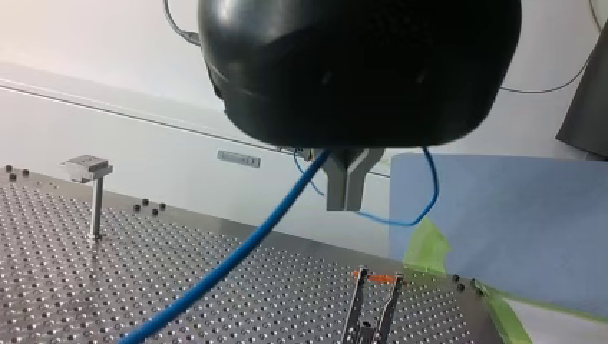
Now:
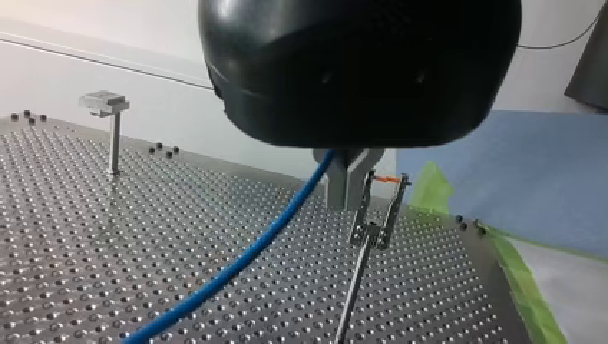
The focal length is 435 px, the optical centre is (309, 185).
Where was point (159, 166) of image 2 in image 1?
[144, 227]
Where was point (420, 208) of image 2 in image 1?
[416, 267]
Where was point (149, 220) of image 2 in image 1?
[130, 295]
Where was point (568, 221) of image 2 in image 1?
[566, 275]
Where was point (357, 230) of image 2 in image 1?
[350, 332]
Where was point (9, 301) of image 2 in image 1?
out of view
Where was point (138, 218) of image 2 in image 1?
[117, 294]
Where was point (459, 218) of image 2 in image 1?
[456, 278]
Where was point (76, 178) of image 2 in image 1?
[55, 246]
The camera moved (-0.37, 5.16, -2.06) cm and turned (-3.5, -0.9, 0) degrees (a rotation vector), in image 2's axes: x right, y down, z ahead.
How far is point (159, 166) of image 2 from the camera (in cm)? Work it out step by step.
Match in image 1: (144, 227)
Lens distortion: small
Without the rotation = (144, 227) rotated by (3.5, 0.9, 0) degrees = (152, 200)
Shift in y = 200 - 166 = 34 px
Pixels from centre = 200 - 185 = 15 px
Depth = (focal length · move down - pixels from centre · move ahead) / shift = (435 · 5.16 - 15 · (-2.06)) / 34 = (2244.6 - (-30.9)) / 34 = 2275.5 / 34 = 66.9 cm
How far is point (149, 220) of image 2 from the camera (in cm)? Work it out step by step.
Match in image 1: (130, 295)
Lens distortion: small
Without the rotation = (130, 295) rotated by (3.5, 0.9, 0) degrees = (140, 267)
Shift in y = 267 - 220 = 47 px
Pixels from centre = 267 - 185 = 82 px
Depth = (focal length · move down - pixels from centre · move ahead) / shift = (435 · 5.16 - 82 · (-2.06)) / 47 = (2244.6 - (-168.92)) / 47 = 2413.52 / 47 = 51.4 cm
